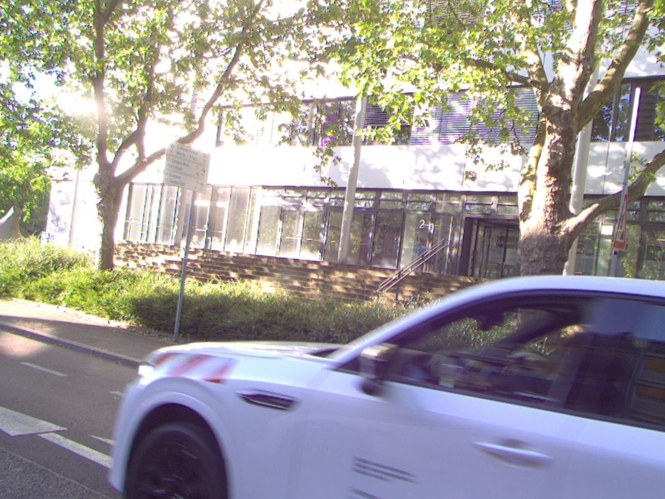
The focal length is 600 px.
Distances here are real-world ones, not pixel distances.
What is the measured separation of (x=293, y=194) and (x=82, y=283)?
1757cm

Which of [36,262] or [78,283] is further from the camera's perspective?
[36,262]

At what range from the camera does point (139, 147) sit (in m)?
15.8

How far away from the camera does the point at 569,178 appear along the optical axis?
8604 mm

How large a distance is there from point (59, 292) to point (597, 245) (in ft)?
54.7

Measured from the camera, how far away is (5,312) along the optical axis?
42.5ft

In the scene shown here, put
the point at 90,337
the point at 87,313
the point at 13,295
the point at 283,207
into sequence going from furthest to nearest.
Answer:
the point at 283,207
the point at 13,295
the point at 87,313
the point at 90,337

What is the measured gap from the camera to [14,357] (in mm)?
8553

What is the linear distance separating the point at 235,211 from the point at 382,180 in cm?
1251

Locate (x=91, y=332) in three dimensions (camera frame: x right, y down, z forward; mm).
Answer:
(-4618, 1531, 11623)

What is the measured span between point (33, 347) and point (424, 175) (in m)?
16.6

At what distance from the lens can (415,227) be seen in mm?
24526

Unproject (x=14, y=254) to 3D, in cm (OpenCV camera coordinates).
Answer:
(-820, 14, 1588)

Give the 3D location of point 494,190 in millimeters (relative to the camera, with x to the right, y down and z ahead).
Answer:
(5917, -2050, 21730)

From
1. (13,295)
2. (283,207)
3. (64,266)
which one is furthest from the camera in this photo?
(283,207)

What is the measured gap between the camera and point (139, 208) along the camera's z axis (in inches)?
1348

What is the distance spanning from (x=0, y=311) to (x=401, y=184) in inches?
598

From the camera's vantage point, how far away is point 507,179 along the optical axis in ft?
70.6

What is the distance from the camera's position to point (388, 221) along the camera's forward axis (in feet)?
124

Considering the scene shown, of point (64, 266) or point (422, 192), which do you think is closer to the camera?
point (64, 266)

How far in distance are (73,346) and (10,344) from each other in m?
0.93

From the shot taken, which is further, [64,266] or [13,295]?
[64,266]

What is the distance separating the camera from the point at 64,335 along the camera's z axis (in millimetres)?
10907
